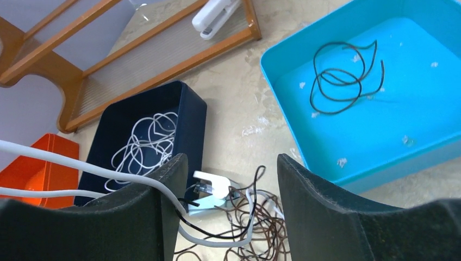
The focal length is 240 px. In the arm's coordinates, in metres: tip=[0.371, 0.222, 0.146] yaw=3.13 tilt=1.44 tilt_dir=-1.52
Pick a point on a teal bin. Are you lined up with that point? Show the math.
Teal bin: pixel (367, 145)
Where the gripper would land if it went straight down: (294, 205)
Gap right in the image ≈ 0.085 m
Gap up in the image ≈ 0.052 m
Image right, in the arm's axes = (cos(yaw), sin(yaw)) = (cos(3.13), sin(3.13)) = (-1.000, 0.012)
Image up, in the arm's axes = (-sin(yaw), cos(yaw)) = (-0.012, -1.000)
Move = gap right × image right + gap up × image up = 0.085 × (-1.000, 0.012) + 0.052 × (-0.012, -1.000) = (-0.086, -0.051) m
Goal = tip + move = (0.371, 0.222) + (-0.086, -0.051) = (0.285, 0.171) m
Distance to move = √((-0.086)² + (-0.051)²) = 0.100 m
Lined up (within 0.02 m)? 0.100 ≥ 0.02, so no
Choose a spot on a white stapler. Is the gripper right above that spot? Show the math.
White stapler: pixel (218, 16)
Where the gripper would land if it went straight down: (294, 205)
Gap right in the image ≈ -0.079 m
Gap up in the image ≈ 0.327 m
Image right, in the arm's axes = (cos(yaw), sin(yaw)) = (cos(3.13), sin(3.13)) = (-1.000, 0.012)
Image up, in the arm's axes = (-sin(yaw), cos(yaw)) = (-0.012, -1.000)
Move = gap right × image right + gap up × image up = -0.079 × (-1.000, 0.012) + 0.327 × (-0.012, -1.000) = (0.075, -0.328) m
Goal = tip + move = (0.371, 0.222) + (0.075, -0.328) = (0.446, -0.106) m
Distance to move = √(0.075² + (-0.328)²) = 0.336 m
Lined up (within 0.02 m)? 0.336 ≥ 0.02, so no
